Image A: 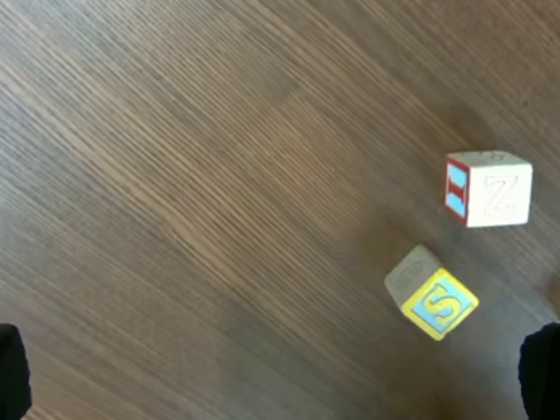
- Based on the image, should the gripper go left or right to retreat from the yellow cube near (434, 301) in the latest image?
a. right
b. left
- b
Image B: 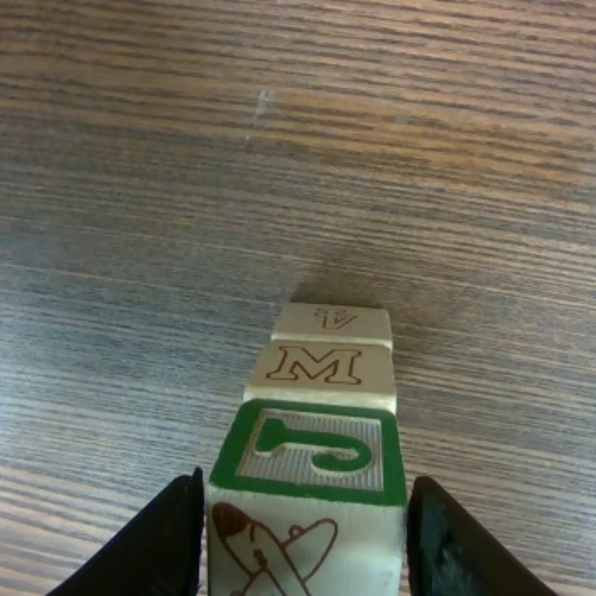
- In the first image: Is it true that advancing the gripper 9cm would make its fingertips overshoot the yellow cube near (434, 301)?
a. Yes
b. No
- b
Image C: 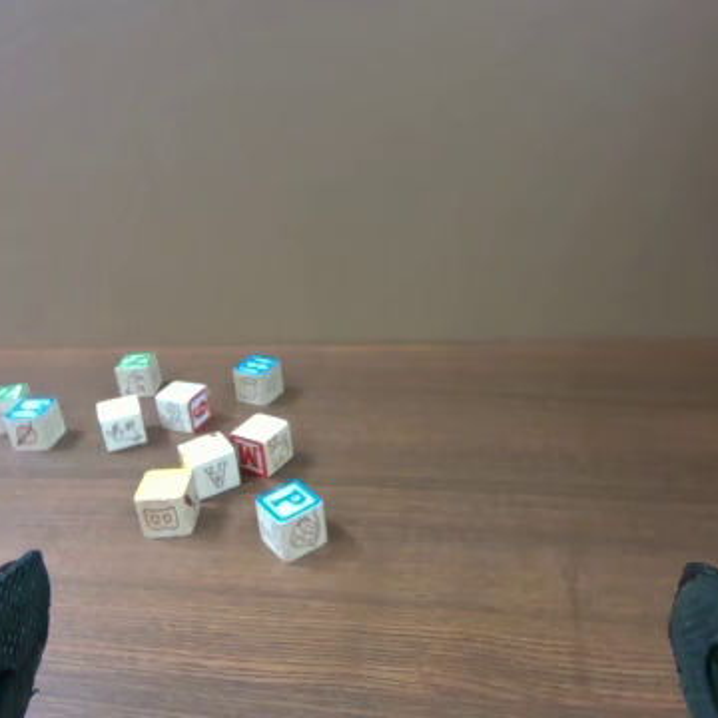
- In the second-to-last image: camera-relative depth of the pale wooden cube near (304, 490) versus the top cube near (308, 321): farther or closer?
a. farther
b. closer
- b
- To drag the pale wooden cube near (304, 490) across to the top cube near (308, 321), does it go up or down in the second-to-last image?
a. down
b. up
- b
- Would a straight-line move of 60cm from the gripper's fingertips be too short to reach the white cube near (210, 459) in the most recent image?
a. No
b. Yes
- a
